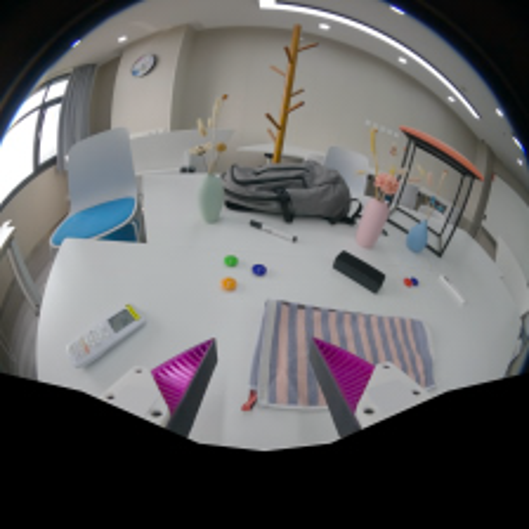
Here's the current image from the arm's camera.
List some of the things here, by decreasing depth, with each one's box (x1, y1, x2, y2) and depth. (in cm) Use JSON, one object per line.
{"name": "gray backpack", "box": [222, 161, 361, 224], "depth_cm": 62.5}
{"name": "blue vase", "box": [406, 220, 427, 253], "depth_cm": 59.9}
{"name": "green vase", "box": [198, 175, 224, 224], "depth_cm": 51.7}
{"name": "pink vase", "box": [357, 198, 390, 248], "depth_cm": 51.5}
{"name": "black cylindrical case", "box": [333, 250, 385, 293], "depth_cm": 43.6}
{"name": "blue ball", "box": [253, 264, 267, 276], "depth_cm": 42.8}
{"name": "orange ball", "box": [222, 276, 236, 290], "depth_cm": 38.5}
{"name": "striped cloth", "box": [250, 300, 435, 409], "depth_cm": 26.3}

